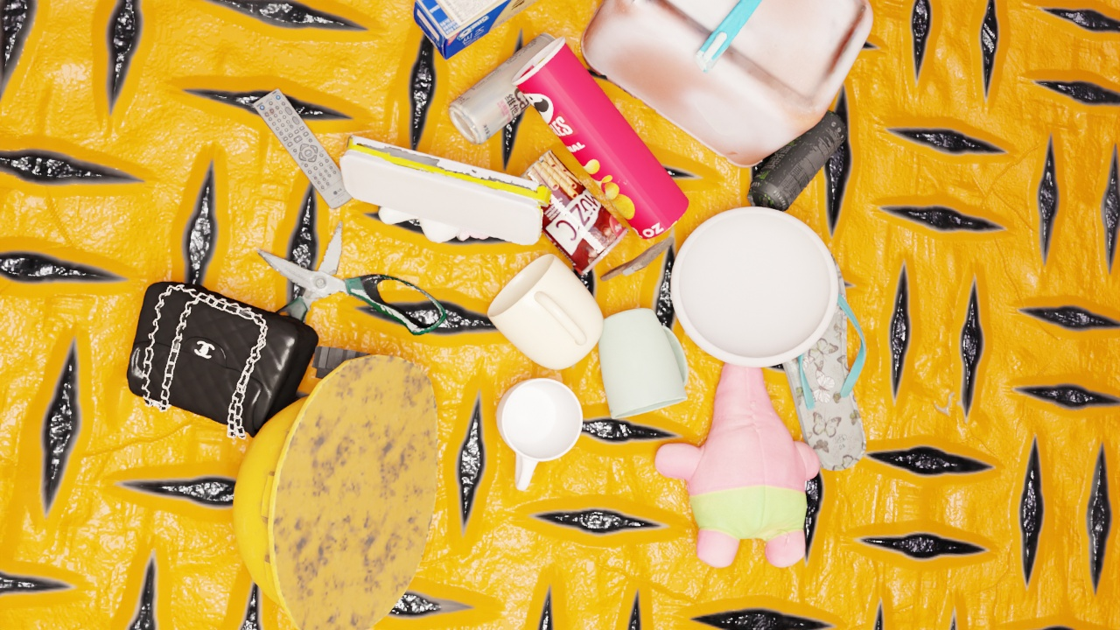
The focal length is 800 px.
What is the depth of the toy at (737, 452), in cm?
87.9
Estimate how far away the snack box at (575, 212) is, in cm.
86.0
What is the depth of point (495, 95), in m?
0.84
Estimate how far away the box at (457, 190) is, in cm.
79.7
